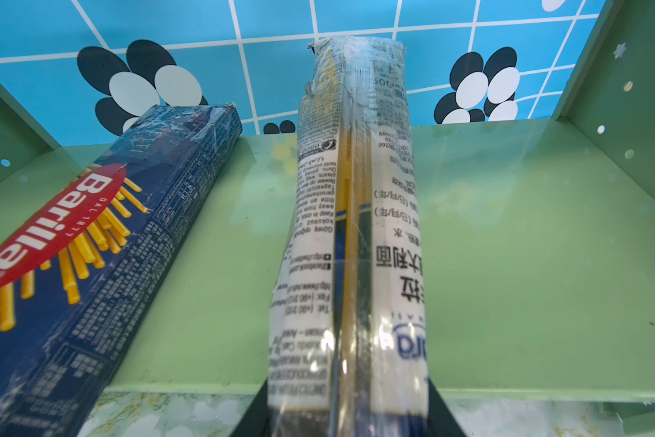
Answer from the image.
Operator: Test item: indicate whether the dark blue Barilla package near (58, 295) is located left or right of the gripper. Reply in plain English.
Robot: With the gripper as reference, the dark blue Barilla package near (58, 295) sits to the left.
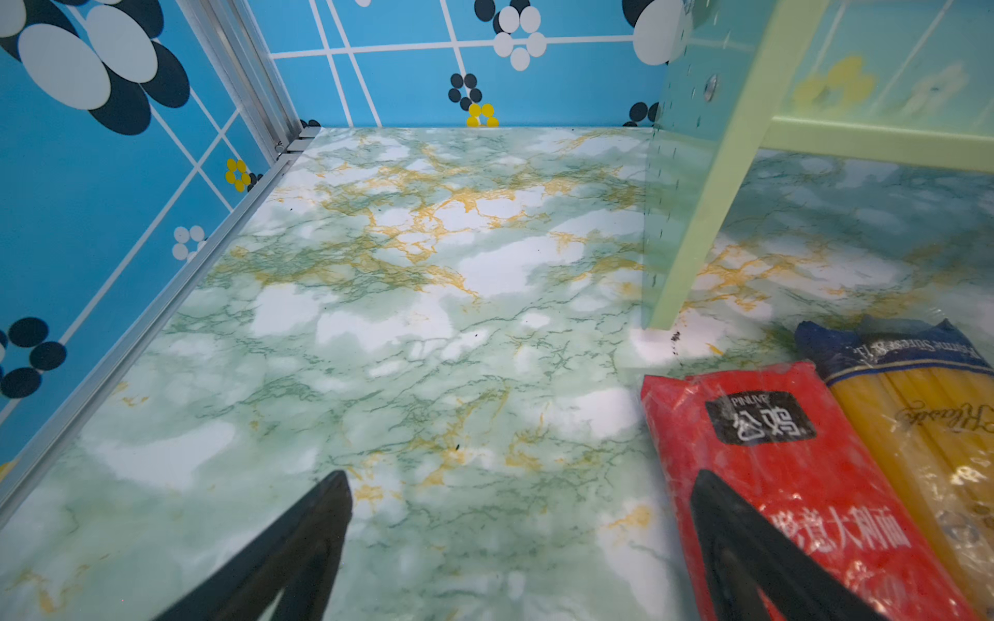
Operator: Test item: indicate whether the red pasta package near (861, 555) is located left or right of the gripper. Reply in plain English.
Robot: With the gripper as reference, the red pasta package near (861, 555) sits to the right.
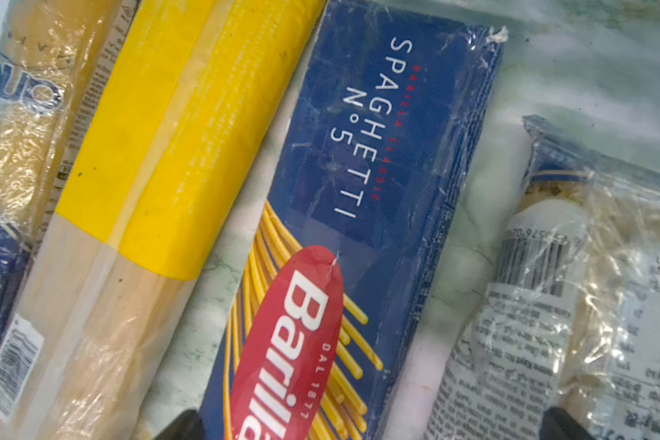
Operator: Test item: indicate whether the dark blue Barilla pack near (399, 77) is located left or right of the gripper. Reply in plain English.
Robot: With the gripper as reference, the dark blue Barilla pack near (399, 77) sits to the right.
